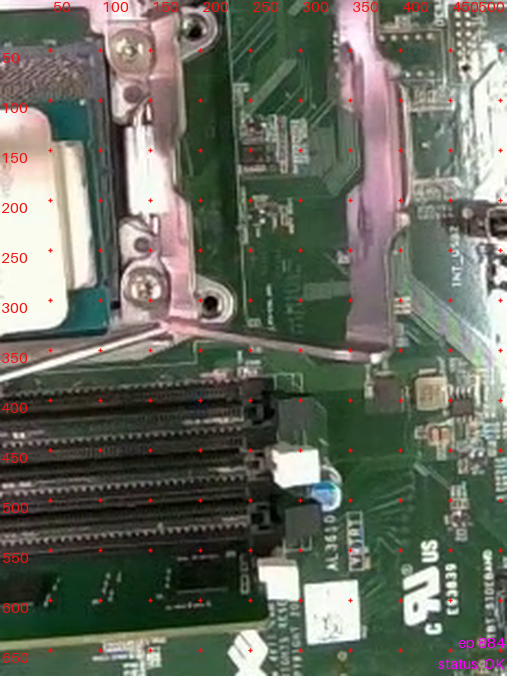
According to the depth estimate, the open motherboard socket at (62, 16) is 16.7 cm from the camera.
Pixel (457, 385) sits 18.6 cm from the camera.
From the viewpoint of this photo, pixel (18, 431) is 18.1 cm away.
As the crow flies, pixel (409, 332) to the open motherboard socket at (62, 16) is 9.6 cm.
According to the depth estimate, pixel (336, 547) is 19.1 cm from the camera.
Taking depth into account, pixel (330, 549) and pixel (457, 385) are 4.4 cm apart.
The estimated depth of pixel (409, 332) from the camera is 18.3 cm.
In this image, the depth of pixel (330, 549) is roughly 19.1 cm.
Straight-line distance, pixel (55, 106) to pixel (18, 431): 6.6 cm.
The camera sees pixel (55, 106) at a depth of 16.6 cm.
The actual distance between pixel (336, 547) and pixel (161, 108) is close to 9.8 cm.
